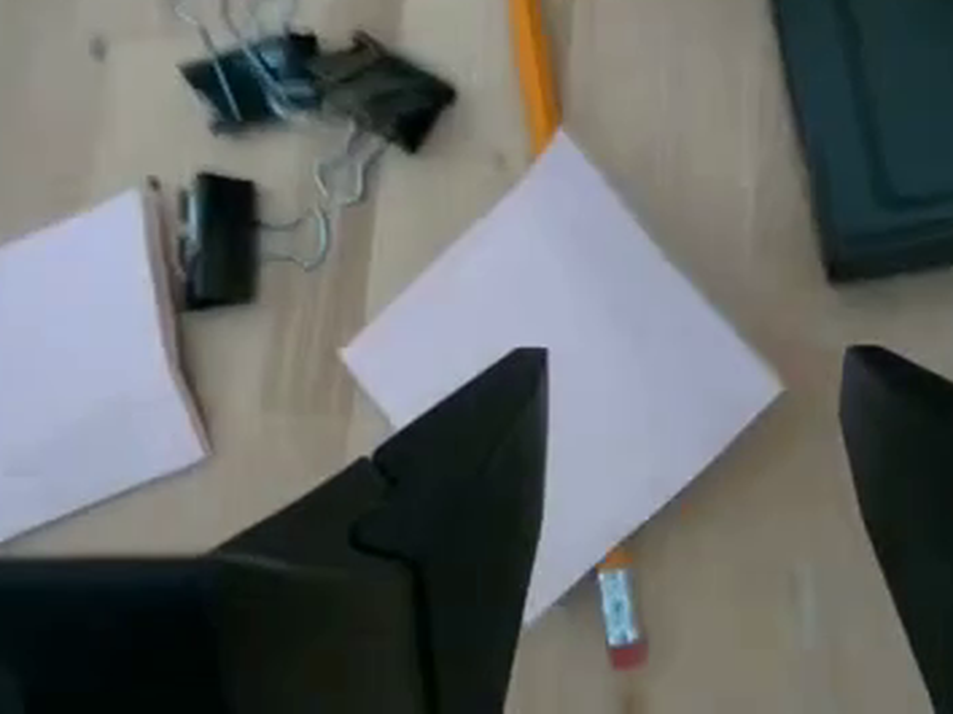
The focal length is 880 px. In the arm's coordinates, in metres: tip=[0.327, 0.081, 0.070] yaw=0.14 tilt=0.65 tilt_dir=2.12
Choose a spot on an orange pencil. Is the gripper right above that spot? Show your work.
Orange pencil: at (625, 645)
Going straight down, the gripper lands at: (763, 403)
Error right in the picture ≈ -0.031 m
Error up in the picture ≈ -0.048 m
Picture right, in the arm's axes = (cos(yaw), sin(yaw)) = (cos(0.14), sin(0.14)) = (0.990, 0.140)
Picture up, in the arm's axes = (-sin(yaw), cos(yaw)) = (-0.140, 0.990)
Move = error right · picture right + error up · picture up = -0.031 · (0.990, 0.140) + (-0.048) · (-0.140, 0.990) = (-0.024, -0.052) m
Target = tip + move = (0.327, 0.081) + (-0.024, -0.052) = (0.303, 0.029) m
Distance to move = √((-0.024)² + (-0.052)²) = 0.057 m
Lined up (within 0.02 m)? 0.057 ≥ 0.02, so no
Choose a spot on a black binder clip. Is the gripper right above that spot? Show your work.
Black binder clip: at (219, 200)
Going straight down, the gripper lands at: (763, 403)
Error right in the picture ≈ -0.133 m
Error up in the picture ≈ 0.051 m
Picture right, in the arm's axes = (cos(yaw), sin(yaw)) = (cos(0.14), sin(0.14)) = (0.990, 0.140)
Picture up, in the arm's axes = (-sin(yaw), cos(yaw)) = (-0.140, 0.990)
Move = error right · picture right + error up · picture up = -0.133 · (0.990, 0.140) + 0.051 · (-0.140, 0.990) = (-0.139, 0.032) m
Target = tip + move = (0.327, 0.081) + (-0.139, 0.032) = (0.188, 0.113) m
Distance to move = √((-0.139)² + 0.032²) = 0.143 m
Lined up (within 0.02 m)? 0.143 ≥ 0.02, so no
